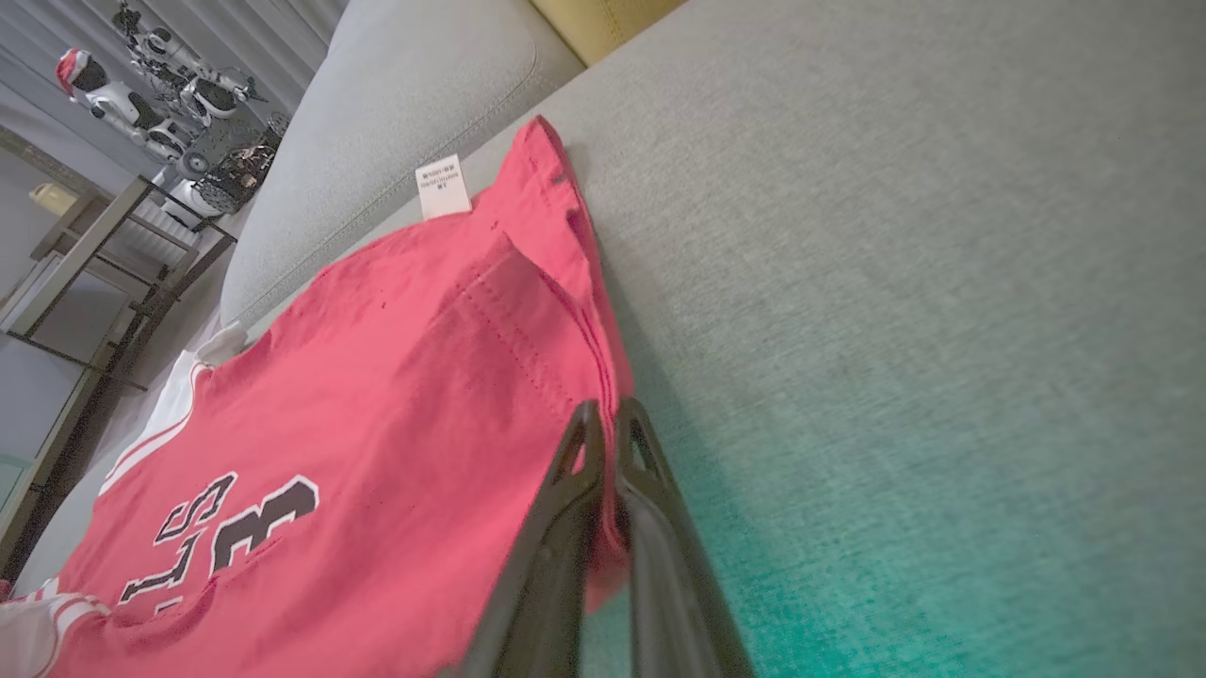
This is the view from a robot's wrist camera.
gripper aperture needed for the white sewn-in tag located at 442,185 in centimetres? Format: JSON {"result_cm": 2.7}
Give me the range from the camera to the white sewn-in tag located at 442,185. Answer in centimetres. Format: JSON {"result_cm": 24.7}
